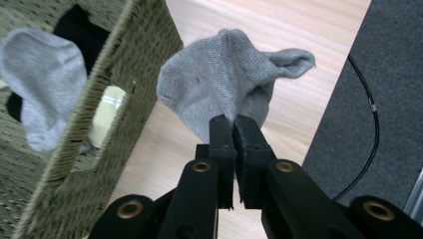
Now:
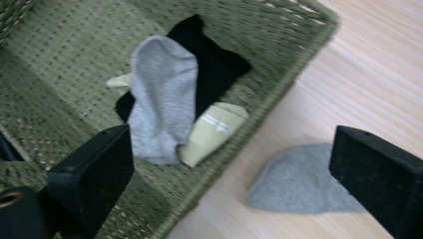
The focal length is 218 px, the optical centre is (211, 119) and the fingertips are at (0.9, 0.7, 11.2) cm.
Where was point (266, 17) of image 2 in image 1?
out of view
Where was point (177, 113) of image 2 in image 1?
[70, 100]
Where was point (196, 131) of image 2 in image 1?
[97, 115]
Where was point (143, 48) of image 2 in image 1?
[9, 43]
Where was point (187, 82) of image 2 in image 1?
[74, 69]
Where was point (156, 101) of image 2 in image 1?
[42, 93]
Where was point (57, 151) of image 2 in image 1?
out of view
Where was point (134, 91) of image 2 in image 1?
[11, 87]
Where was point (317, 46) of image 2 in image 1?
out of view
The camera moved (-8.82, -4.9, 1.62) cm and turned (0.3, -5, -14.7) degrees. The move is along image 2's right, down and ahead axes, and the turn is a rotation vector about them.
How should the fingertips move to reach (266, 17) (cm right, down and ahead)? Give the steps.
Same point in image 1: out of view, so can't triangulate
Depth by eye ≈ 19.4 cm
Right of the camera ≈ 5.0 cm
Down from the camera ≈ -9.2 cm
Offset = (right, down, depth) − fingertips = (5.0, -9.2, 19.4) − (0.9, 0.7, 11.2) = (4.1, -9.9, 8.2) cm
Between the fingers? no
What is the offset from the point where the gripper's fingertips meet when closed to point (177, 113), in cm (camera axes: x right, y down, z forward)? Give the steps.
Same point in image 1: (70, 100)
Lens distortion: small
With the camera's turn undone = (70, 100) rotated by (-0.3, 5, 14.7) degrees = (104, 71)
Disparity in x = 104 − 177 = -73 px
Pixels from centre = 104 − 211 = -107 px
Depth = (focal length × move right − pixels from centre × move ahead) ÷ disparity = (218 × (-8.82) − (-107) × 1.62) ÷ (-73) = (-1922.76 − (-173.34)) ÷ (-73) = -1749.42 ÷ (-73) = 24.0 cm
Right of the camera = (x − centre x) × depth ÷ focal length = (177 − 211) × 24.0 ÷ 218 = -3.7 cm
Down from the camera = (y − centre y) × depth ÷ focal length = (113 − 119) × 24.0 ÷ 218 = -0.7 cm
Offset = (right, down, depth) − fingertips = (-3.7, -0.7, 24.0) − (0.9, 0.7, 11.2) = (-4.6, -1.4, 12.8) cm
Between the fingers? no
